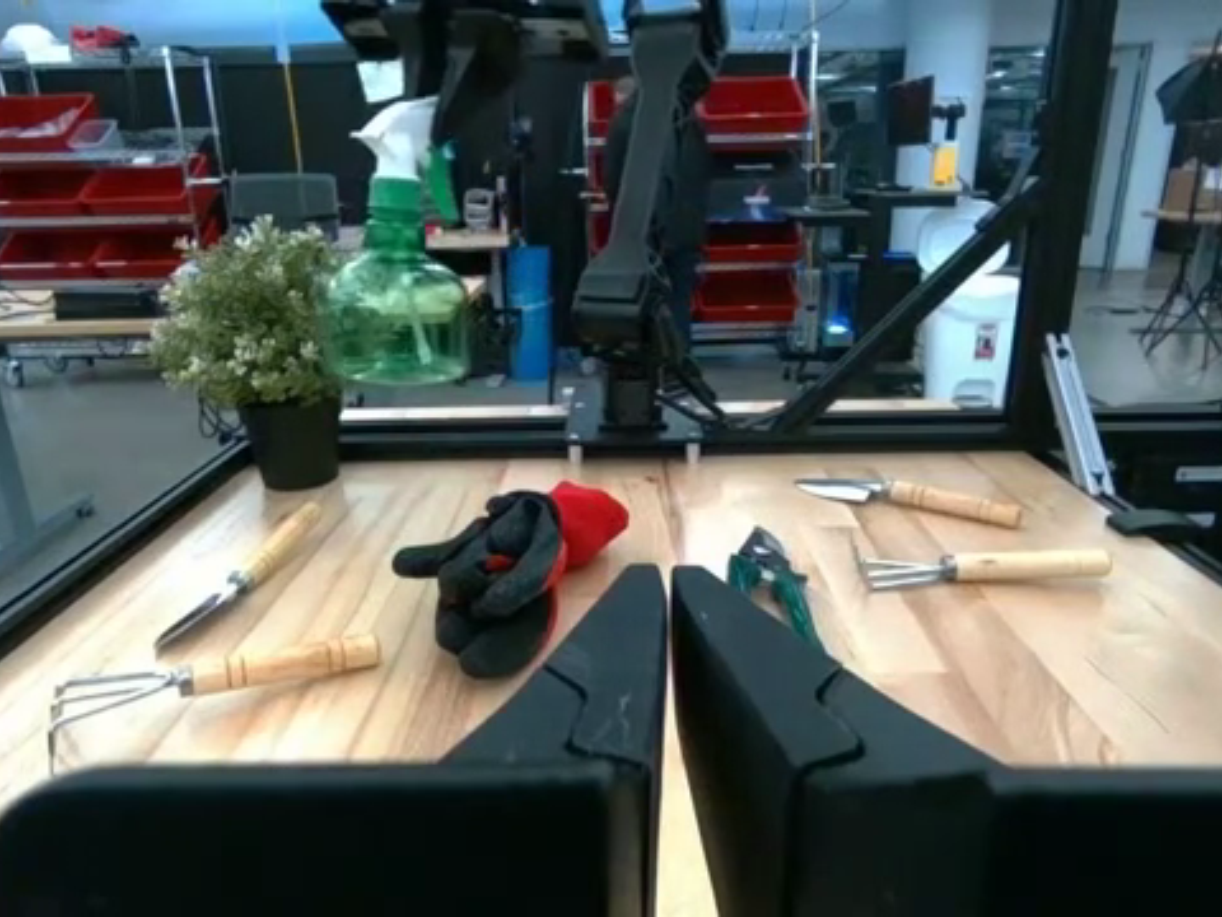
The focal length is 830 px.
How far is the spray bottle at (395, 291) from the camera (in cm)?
45.8
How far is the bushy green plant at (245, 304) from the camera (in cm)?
65.5
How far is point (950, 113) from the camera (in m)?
3.538
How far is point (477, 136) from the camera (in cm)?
52.9
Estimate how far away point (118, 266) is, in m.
4.563
